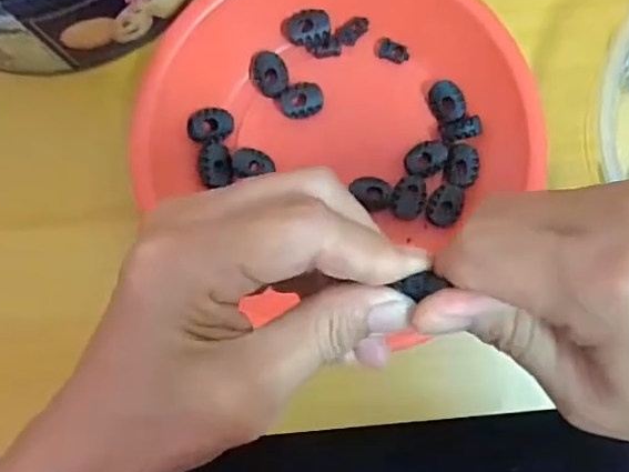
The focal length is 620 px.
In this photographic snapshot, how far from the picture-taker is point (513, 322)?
7.34 inches

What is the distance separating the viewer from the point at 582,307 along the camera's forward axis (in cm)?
16.2

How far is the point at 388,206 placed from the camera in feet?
1.041

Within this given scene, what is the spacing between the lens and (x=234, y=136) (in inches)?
12.67

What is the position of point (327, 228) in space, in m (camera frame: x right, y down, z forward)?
(0.004, -0.002, 0.178)

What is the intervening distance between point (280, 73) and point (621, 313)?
216 millimetres

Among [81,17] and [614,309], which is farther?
[81,17]

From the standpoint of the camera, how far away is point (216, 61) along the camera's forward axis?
0.318m

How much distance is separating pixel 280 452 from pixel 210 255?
0.868ft

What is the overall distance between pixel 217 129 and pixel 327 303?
0.156 m

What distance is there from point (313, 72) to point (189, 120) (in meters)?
0.069

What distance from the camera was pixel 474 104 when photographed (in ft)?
1.045

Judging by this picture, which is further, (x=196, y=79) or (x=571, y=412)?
(x=196, y=79)

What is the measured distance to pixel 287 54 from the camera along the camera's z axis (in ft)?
1.072

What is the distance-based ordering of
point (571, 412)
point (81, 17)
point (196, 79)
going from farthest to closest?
1. point (196, 79)
2. point (81, 17)
3. point (571, 412)

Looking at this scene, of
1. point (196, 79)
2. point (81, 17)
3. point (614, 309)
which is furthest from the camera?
point (196, 79)

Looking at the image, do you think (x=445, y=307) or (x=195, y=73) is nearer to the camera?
(x=445, y=307)

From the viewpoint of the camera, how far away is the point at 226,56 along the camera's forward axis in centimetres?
31.9

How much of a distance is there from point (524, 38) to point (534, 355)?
0.208m

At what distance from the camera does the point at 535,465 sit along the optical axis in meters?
0.351

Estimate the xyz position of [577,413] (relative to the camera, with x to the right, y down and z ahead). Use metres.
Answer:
(0.080, 0.054, 0.183)

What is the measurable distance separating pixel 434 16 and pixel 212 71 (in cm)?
11.6

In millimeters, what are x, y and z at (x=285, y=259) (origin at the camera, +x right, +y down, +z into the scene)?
(-8, 7, 176)
